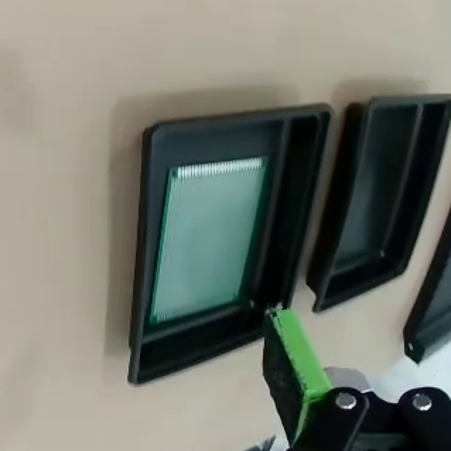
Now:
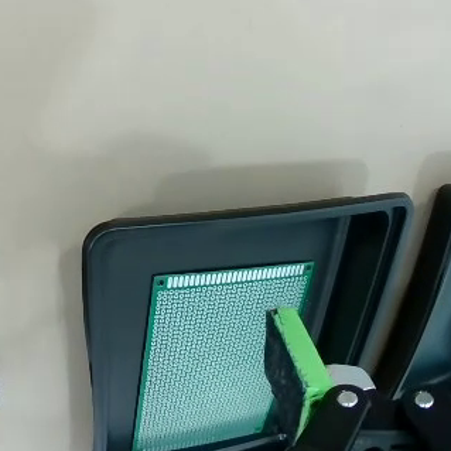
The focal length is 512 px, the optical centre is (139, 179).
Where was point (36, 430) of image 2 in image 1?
[83, 308]
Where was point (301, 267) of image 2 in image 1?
[259, 161]
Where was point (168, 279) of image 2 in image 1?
[178, 170]
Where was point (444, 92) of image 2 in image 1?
[348, 39]
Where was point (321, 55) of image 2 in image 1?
[269, 16]
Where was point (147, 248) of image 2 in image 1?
[165, 149]
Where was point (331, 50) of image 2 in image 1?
[274, 12]
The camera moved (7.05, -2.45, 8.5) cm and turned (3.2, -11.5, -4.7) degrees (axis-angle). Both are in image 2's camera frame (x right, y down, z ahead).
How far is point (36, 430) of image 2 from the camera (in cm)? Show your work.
Same point in image 1: (83, 308)
Lens distortion: too large to triangulate
Estimated depth ≈ 22.5 cm
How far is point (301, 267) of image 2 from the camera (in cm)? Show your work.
Same point in image 1: (259, 161)
Lens distortion: too large to triangulate
Estimated depth ≈ 22.6 cm
